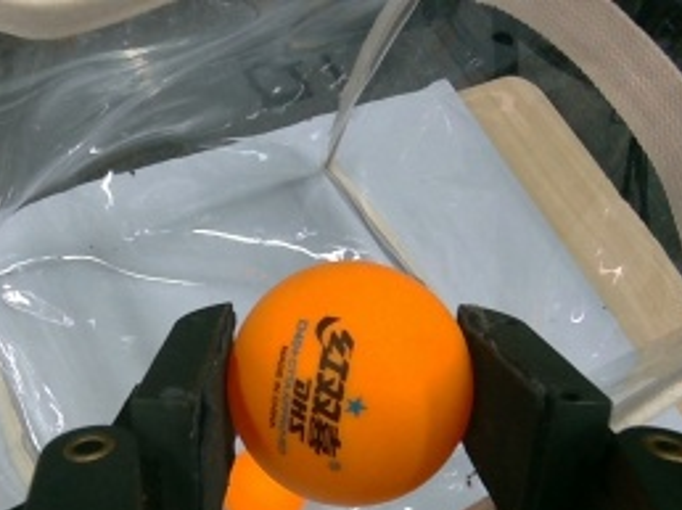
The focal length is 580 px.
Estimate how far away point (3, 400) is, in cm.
28.3
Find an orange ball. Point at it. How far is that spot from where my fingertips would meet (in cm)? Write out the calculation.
Where the fingertips would meet: at (343, 349), depth ≈ 11.2 cm
Orange ball: at (350, 376), depth ≈ 6.7 cm
Ahead = object depth - fingertip depth = 6.7 - 11.2 = -4.5 cm
Right of the fingertips ≈ -0.3 cm
Down from the fingertips ≈ 0.1 cm
Distance = sqrt(ahead^2 + right^2 + down^2) = sqrt((-4.5)^2 + (-0.3)^2 + 0.1^2) = 4.5 cm
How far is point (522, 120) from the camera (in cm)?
44.8
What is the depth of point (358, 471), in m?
0.07
